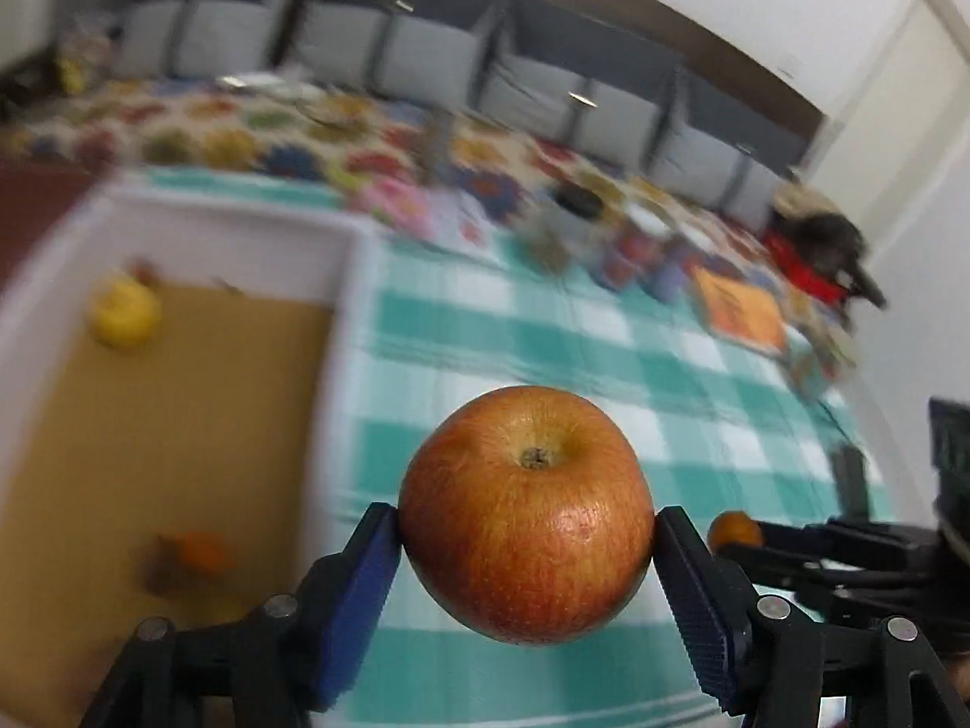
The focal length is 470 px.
The physical width of the red apple at <524, 503> comes out to 2 inches.
Between the yellowish fruit at <124, 312> and the red apple at <524, 503>, the greater distance from the camera belongs to the yellowish fruit.
The 3D distance between the red apple at <524, 503> and the yellowish fruit at <124, 312> comes to 16 inches.
